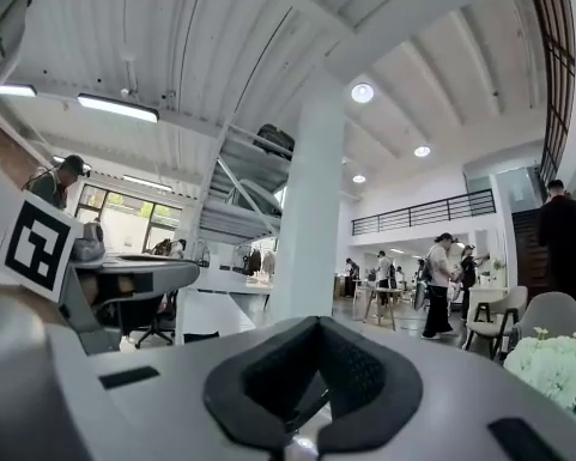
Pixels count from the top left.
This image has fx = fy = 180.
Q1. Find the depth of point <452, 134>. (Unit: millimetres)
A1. Approx. 4067 millimetres.

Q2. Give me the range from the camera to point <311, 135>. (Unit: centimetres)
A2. Approx. 97 centimetres.

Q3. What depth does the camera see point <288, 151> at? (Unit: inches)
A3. Approx. 45 inches.

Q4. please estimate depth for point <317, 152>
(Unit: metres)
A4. Approx. 0.95 metres.

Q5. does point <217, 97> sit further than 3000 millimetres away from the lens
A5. No.

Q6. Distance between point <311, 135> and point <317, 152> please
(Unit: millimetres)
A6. Approx. 119 millimetres.

